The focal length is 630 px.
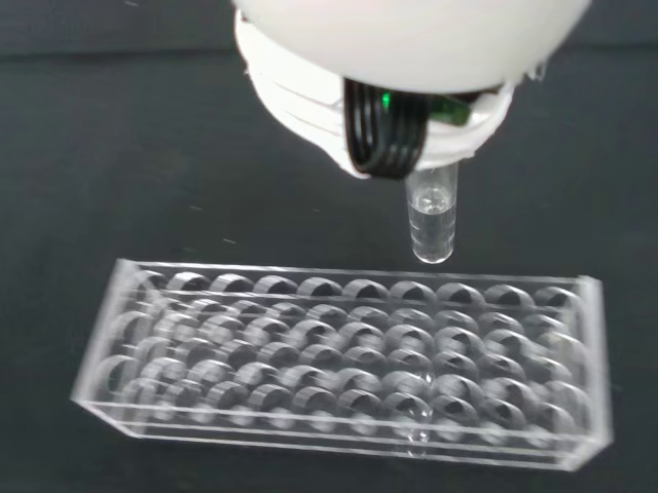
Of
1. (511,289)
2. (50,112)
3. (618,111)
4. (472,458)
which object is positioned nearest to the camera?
(472,458)

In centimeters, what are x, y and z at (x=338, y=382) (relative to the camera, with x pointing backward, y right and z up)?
(-36.5, 0.4, -7.9)

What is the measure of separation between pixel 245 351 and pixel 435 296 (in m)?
0.121

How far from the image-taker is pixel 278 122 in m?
0.473

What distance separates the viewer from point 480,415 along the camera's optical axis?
13.75 inches

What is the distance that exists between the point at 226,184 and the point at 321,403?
176mm

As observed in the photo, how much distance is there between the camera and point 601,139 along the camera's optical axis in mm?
439

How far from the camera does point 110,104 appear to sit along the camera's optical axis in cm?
49.8

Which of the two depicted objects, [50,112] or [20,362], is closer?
[20,362]

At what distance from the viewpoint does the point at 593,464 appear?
33.6 centimetres

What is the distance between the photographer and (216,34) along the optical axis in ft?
1.728

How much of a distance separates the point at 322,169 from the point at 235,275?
103 millimetres

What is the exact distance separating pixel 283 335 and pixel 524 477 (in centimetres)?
15.6

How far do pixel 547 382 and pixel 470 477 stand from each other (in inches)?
2.70

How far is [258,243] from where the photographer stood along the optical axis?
422mm

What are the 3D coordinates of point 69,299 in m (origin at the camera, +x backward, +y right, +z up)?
(-0.413, -0.171, -0.034)

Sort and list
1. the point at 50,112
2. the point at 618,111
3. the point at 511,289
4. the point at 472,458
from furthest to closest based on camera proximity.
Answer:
the point at 50,112 > the point at 618,111 > the point at 511,289 > the point at 472,458

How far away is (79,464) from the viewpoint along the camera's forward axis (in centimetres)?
35.9

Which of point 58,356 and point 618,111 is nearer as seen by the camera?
point 58,356

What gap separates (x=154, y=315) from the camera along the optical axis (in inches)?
15.34

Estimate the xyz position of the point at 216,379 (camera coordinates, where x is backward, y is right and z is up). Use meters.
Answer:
(-0.372, -0.068, -0.078)

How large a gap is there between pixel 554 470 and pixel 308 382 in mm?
141
